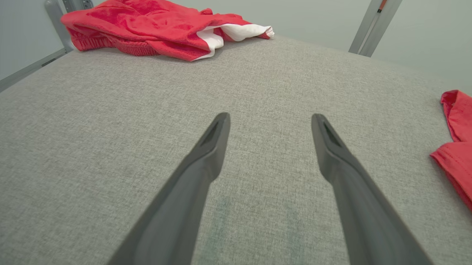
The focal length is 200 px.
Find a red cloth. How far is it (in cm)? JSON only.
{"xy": [145, 25], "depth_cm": 28.5}
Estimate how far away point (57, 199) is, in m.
0.13
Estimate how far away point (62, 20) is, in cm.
25.5
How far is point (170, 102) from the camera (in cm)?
20.7
